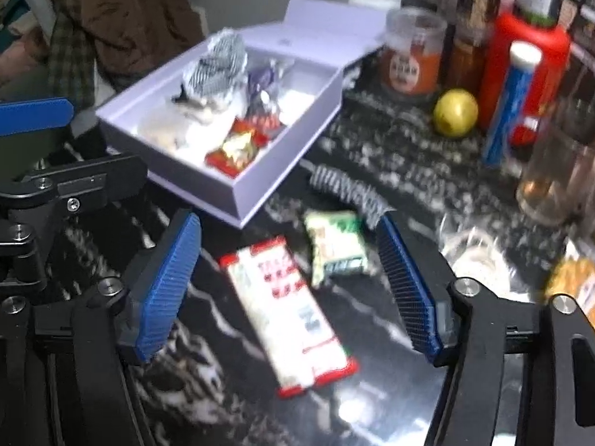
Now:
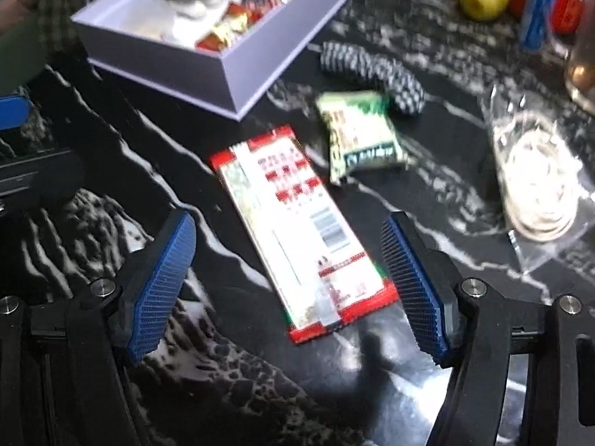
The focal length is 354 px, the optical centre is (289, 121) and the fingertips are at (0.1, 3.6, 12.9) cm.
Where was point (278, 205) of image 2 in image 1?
[272, 300]
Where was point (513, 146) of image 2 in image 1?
[457, 259]
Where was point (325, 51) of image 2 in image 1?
[314, 174]
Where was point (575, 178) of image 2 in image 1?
[508, 283]
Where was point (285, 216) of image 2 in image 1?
[277, 308]
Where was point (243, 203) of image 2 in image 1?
[246, 297]
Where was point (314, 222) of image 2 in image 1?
[299, 314]
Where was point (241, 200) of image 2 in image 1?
[244, 295]
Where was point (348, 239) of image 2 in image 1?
[323, 328]
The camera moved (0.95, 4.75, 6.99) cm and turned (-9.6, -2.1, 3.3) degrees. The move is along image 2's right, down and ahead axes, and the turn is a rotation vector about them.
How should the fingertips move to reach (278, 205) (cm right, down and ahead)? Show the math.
Match in image 1: (272, 300)
Lens distortion: too large to triangulate
Depth ≈ 20.3 cm
Right of the camera = (x - centre x) × depth / focal length = (278 - 289) × 20.3 / 354 = -0.6 cm
Down from the camera = (y - centre y) × depth / focal length = (205 - 121) × 20.3 / 354 = 4.8 cm
Offset = (right, down, depth) - fingertips = (-0.6, 4.8, 20.3) - (0.1, 3.6, 12.9) = (-0.7, 1.2, 7.4) cm
Is that point where the fingertips would close? no
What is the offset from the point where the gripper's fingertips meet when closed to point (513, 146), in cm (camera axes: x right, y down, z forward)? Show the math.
Match in image 1: (457, 259)
Lens distortion: too large to triangulate
Depth ≈ 19.7 cm
Right of the camera ≈ 14.6 cm
Down from the camera ≈ 1.6 cm
Offset = (right, down, depth) - fingertips = (14.6, 1.6, 19.7) - (0.1, 3.6, 12.9) = (14.5, -2.0, 6.8) cm
Is that point where the fingertips would close? no
